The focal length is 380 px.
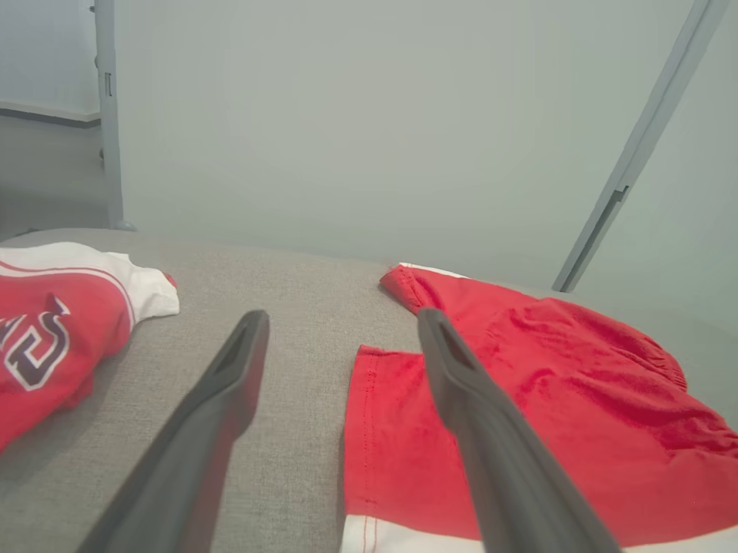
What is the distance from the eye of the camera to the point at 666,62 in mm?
695

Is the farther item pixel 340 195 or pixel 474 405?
pixel 340 195

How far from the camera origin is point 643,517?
0.229 metres

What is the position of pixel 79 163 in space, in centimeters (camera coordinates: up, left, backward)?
(51.3, 131.8, -160.9)

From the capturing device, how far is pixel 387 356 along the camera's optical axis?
0.299m

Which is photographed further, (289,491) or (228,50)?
(228,50)

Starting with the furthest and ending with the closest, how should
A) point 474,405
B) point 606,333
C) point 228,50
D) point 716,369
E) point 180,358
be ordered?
point 228,50
point 716,369
point 606,333
point 180,358
point 474,405

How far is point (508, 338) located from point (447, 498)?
18.6 cm

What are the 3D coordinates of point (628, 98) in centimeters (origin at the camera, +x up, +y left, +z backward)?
(33.8, -49.2, -71.8)

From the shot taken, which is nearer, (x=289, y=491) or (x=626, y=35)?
(x=289, y=491)

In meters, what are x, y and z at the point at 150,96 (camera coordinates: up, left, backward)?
(0.301, 0.365, -0.596)

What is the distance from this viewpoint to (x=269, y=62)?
0.594m

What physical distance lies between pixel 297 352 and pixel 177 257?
0.196 meters

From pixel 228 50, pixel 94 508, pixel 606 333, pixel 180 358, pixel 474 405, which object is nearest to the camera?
pixel 474 405

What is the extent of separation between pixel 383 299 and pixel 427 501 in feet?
0.722

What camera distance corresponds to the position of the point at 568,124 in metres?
0.724

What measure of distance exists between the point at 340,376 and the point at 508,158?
61.8 centimetres

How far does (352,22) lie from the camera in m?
0.582

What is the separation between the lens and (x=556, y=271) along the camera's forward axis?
0.889 meters

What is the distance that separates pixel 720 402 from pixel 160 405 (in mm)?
530

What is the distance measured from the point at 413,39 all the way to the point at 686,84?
0.552 metres

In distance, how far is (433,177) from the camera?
73.4 cm

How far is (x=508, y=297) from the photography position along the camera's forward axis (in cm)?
44.3
